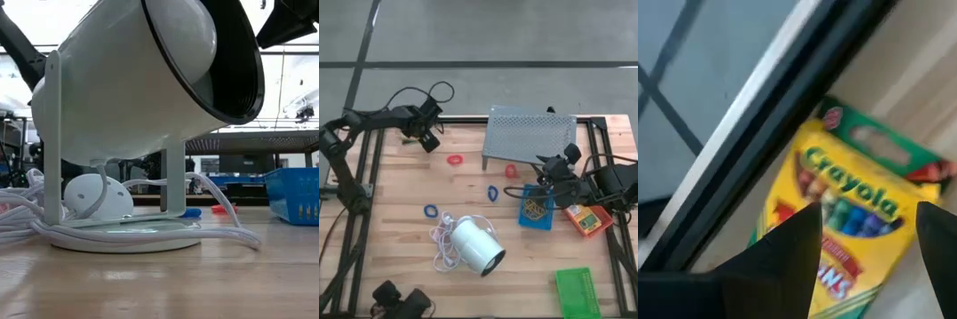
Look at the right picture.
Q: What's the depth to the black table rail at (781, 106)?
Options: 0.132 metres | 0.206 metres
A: 0.132 metres
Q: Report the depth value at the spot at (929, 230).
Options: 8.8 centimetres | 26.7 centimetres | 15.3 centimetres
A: 8.8 centimetres
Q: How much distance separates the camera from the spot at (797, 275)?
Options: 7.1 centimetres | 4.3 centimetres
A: 7.1 centimetres
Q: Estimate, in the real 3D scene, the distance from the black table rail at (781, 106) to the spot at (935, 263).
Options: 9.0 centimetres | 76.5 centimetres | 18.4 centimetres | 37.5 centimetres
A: 9.0 centimetres
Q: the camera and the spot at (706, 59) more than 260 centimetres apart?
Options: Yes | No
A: No
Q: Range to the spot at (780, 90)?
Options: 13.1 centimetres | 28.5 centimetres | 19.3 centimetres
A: 13.1 centimetres
